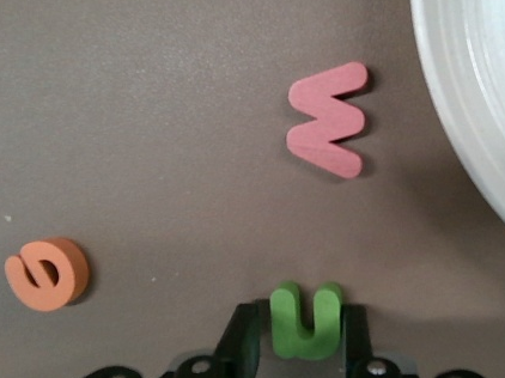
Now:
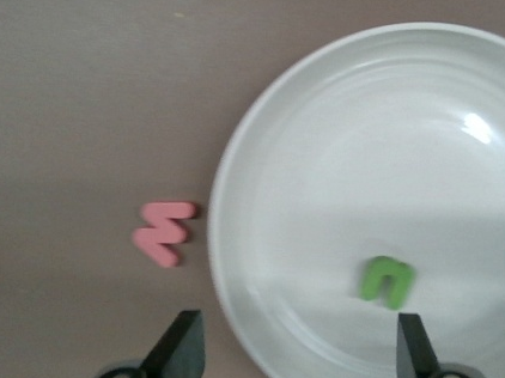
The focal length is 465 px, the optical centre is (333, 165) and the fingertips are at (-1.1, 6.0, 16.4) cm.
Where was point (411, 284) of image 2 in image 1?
out of view
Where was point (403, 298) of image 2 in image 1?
out of view
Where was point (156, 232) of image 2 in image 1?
[321, 125]
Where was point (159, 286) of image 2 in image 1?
[345, 216]
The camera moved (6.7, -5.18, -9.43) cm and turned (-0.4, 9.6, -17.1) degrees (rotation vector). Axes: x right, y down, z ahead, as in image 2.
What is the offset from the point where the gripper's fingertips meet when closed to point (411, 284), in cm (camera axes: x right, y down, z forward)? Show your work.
Same point in image 1: out of view, so can't triangulate
Depth ≈ 23.7 cm
Right of the camera = (x - centre x) · depth / focal length = (411 - 333) · 23.7 / 465 = 4.0 cm
Down from the camera = (y - centre y) · depth / focal length = (284 - 165) · 23.7 / 465 = 6.1 cm
From the fingertips = (right, down, depth) - fingertips = (4.0, 6.1, 23.7) - (-1.1, 6.0, 16.4) = (5.1, 0.1, 7.3) cm
Between the fingers? no
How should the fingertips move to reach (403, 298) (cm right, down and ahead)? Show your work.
Same point in image 1: out of view, so can't triangulate
Depth ≈ 23.6 cm
Right of the camera = (x - centre x) · depth / focal length = (403 - 333) · 23.6 / 465 = 3.6 cm
Down from the camera = (y - centre y) · depth / focal length = (298 - 165) · 23.6 / 465 = 6.8 cm
From the fingertips = (right, down, depth) - fingertips = (3.6, 6.8, 23.6) - (-1.1, 6.0, 16.4) = (4.7, 0.8, 7.2) cm
Between the fingers? no
